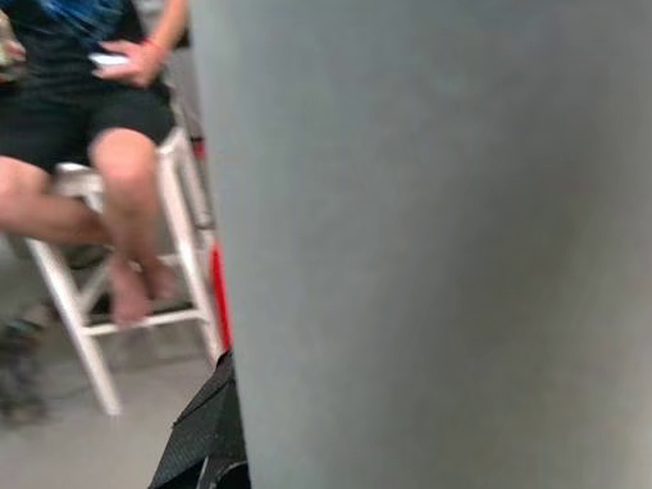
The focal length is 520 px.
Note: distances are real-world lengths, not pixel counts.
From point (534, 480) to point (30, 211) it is 1119 mm.
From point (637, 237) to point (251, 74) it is 43 mm.
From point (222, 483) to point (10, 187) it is 1096 mm.
